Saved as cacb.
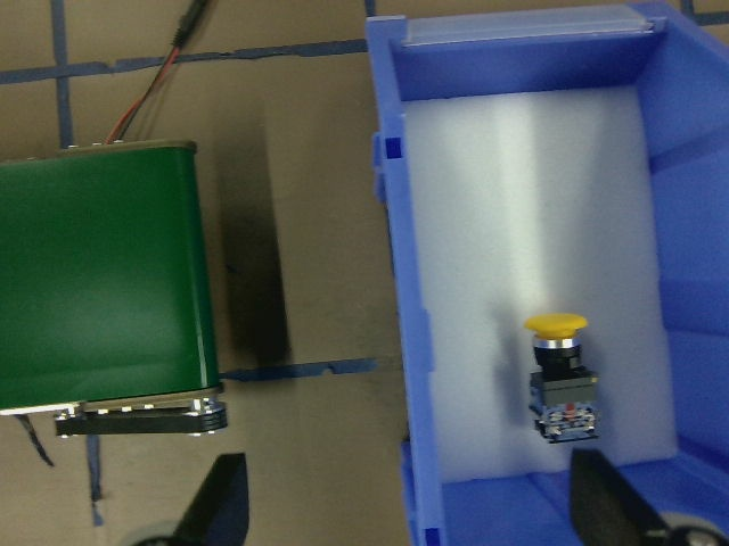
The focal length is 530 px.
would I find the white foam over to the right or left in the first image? Right
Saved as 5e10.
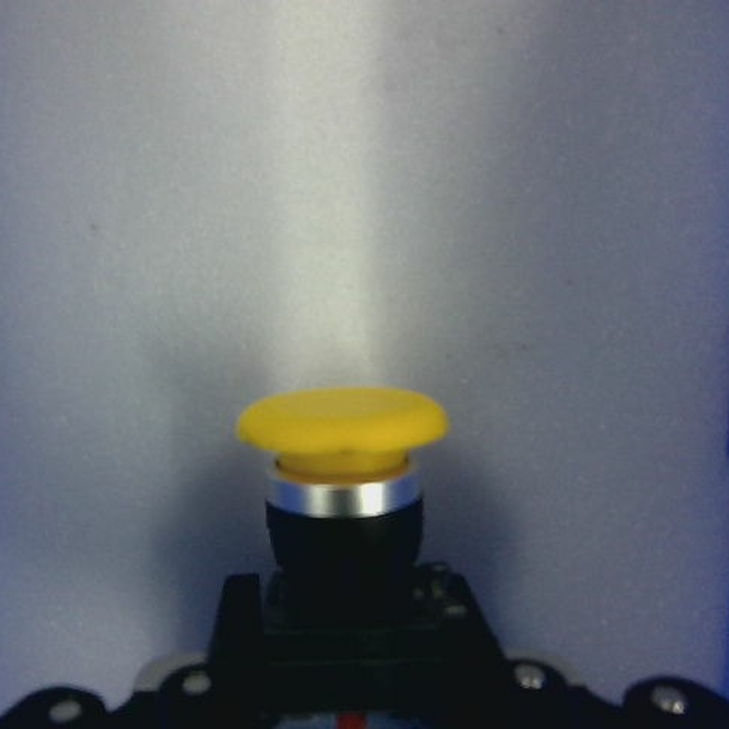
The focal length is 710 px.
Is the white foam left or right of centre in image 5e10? Left
